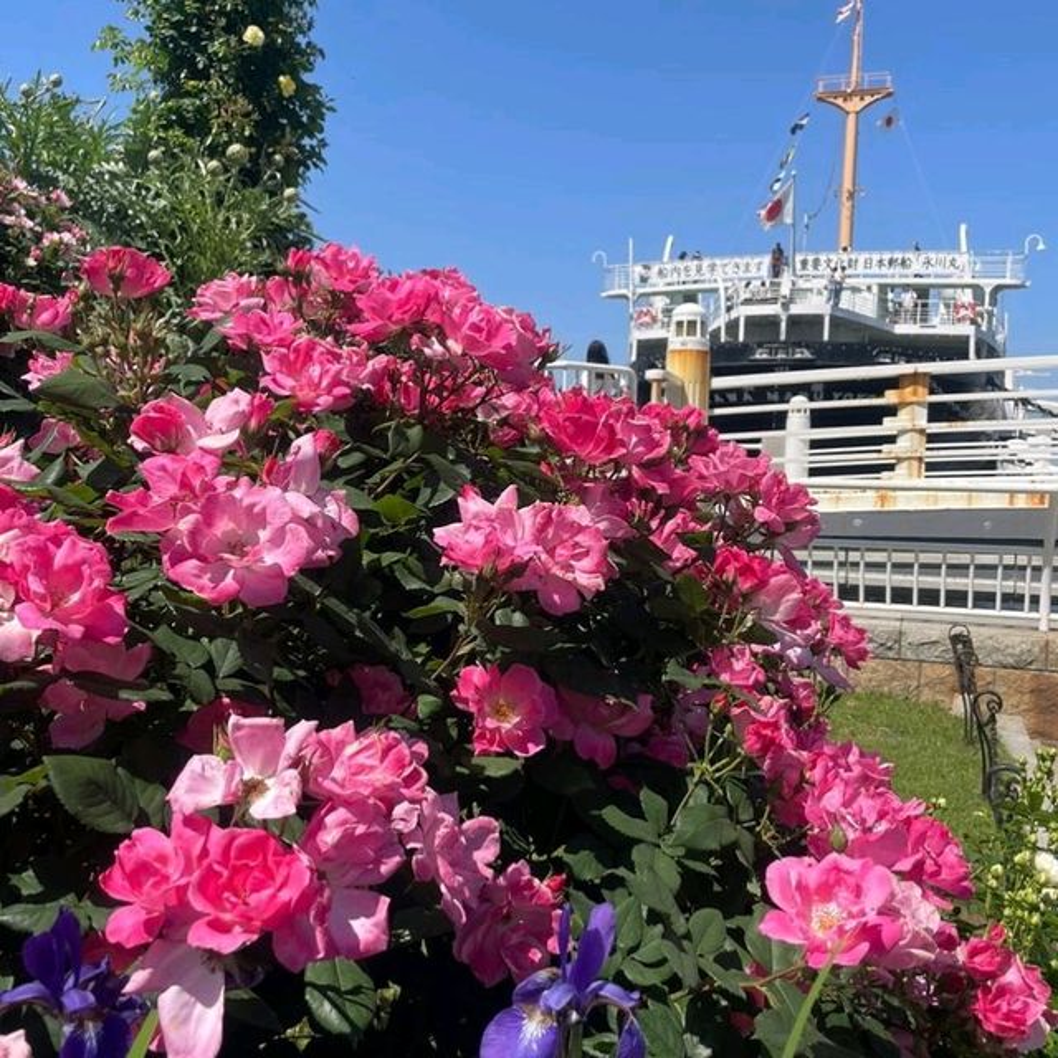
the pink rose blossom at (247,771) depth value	79.1 centimetres
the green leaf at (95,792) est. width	3.2 centimetres
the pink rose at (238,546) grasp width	7.4 centimetres
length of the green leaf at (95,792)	5.3 centimetres
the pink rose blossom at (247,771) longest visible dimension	7.6 centimetres
